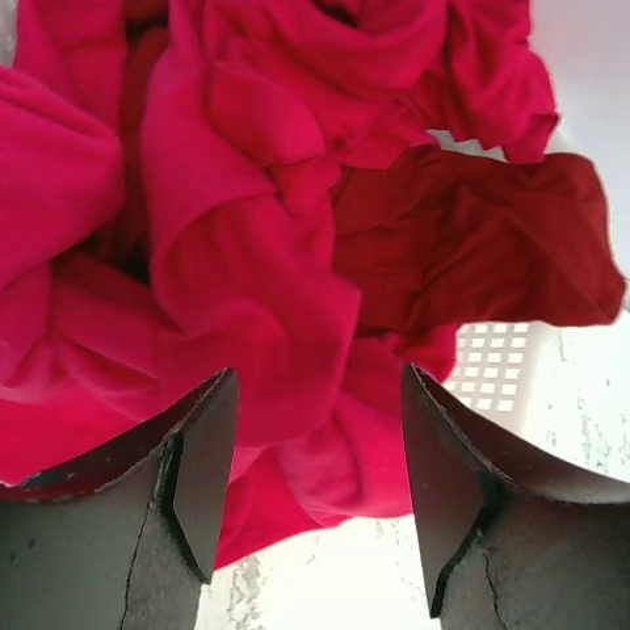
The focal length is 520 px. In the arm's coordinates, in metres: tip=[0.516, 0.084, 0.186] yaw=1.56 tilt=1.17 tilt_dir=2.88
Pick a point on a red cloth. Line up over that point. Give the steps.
Red cloth: pixel (33, 351)
Spot straight below the gripper: (247, 393)
Error right in the image ≈ -0.072 m
Error up in the image ≈ 0.011 m
Image right, in the arm's axes = (cos(yaw), sin(yaw)) = (cos(1.56), sin(1.56)) = (0.011, 1.000)
Image up, in the arm's axes = (-sin(yaw), cos(yaw)) = (-1.000, 0.011)
Move = error right · image right + error up · image up = -0.072 · (0.011, 1.000) + 0.011 · (-1.000, 0.011) = (-0.012, -0.072) m
Target = tip + move = (0.516, 0.084) + (-0.012, -0.072) = (0.504, 0.012) m
Length of the move = √((-0.012)² + (-0.072)²) = 0.073 m
Lined up before moving (within 0.02 m)? 0.073 ≥ 0.02, so no
